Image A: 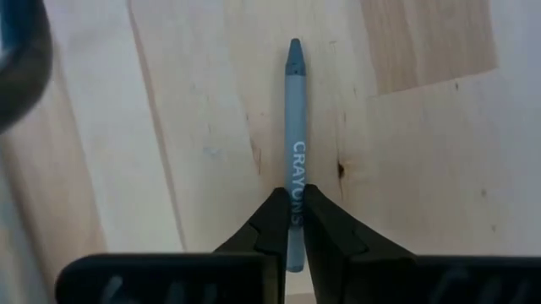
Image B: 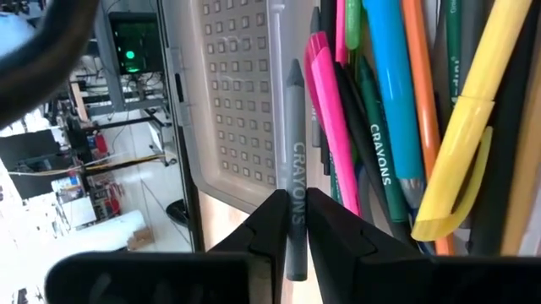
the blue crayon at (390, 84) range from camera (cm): 12
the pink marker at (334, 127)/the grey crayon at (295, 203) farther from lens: pink marker
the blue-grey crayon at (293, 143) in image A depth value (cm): 9
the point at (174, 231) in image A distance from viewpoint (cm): 11
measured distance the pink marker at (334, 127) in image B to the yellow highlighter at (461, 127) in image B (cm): 6
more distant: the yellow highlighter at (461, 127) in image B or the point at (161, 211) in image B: point at (161, 211) in image B
